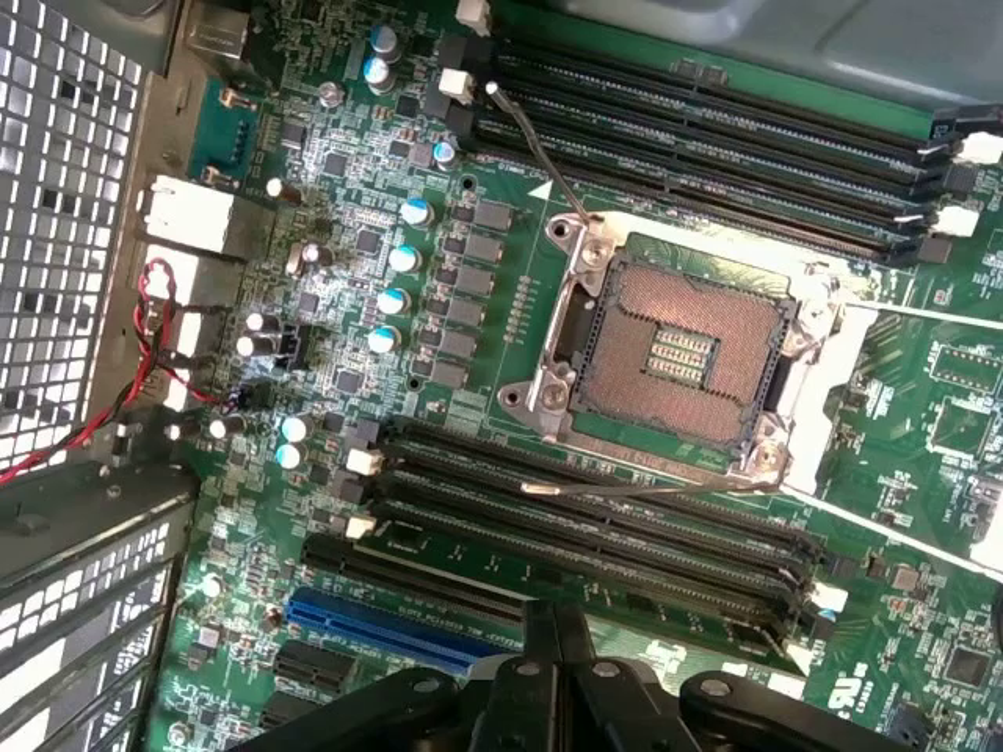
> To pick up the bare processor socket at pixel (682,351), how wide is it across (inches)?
About 2.2 in.
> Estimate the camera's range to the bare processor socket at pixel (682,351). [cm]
About 19.8 cm.
